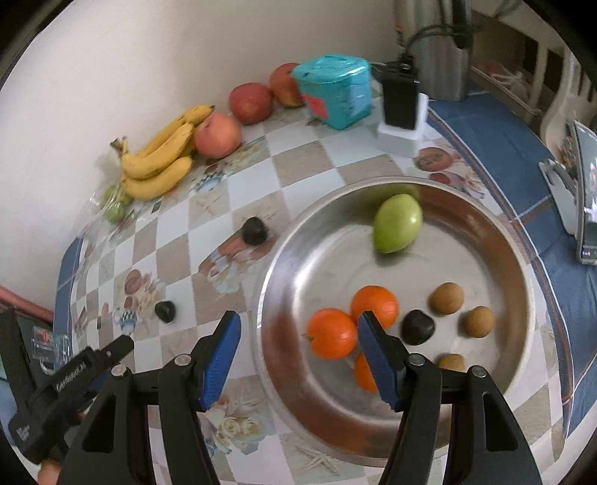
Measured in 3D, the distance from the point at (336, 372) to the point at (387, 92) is 10 in.
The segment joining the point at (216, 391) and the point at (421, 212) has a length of 7 in.
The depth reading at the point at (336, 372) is 7 in.
